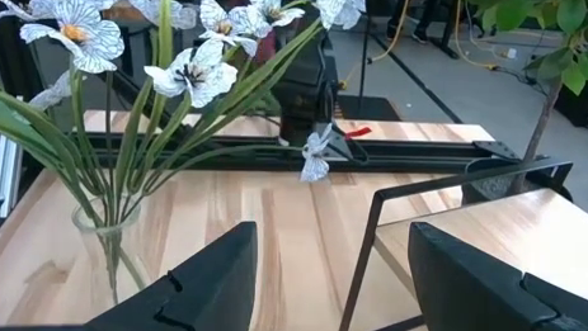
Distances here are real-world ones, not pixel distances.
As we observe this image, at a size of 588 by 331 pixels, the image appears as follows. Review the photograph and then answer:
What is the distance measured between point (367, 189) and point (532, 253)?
317mm

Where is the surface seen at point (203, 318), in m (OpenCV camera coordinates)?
(-0.014, 0.023, 0.063)

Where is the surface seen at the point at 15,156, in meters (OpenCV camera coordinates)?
(-0.340, -0.011, 0.511)

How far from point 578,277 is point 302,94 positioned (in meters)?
0.382

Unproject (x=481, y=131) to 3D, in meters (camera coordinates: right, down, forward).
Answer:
(0.368, -0.067, 0.799)

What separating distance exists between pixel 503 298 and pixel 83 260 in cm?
46.1

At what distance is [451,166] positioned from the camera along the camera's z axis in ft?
2.157

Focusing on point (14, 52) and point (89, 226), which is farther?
point (14, 52)

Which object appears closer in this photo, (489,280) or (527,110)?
(489,280)

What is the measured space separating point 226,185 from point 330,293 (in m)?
0.224

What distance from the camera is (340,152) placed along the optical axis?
2.063ft

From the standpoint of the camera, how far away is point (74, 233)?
18.56 inches

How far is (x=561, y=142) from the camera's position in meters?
2.737

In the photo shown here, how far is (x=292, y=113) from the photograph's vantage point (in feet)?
1.947

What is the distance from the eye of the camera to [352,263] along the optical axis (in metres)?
0.474

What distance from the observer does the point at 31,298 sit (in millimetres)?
394

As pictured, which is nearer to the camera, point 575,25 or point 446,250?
point 446,250

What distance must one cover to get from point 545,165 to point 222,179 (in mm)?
400

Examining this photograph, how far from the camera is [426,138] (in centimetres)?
74.6

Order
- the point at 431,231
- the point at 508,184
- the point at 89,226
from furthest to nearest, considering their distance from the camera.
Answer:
the point at 508,184, the point at 89,226, the point at 431,231

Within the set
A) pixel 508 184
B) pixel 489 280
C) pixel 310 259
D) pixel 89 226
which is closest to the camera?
pixel 489 280

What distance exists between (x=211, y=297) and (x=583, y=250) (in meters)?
0.334

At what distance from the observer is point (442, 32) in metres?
4.350
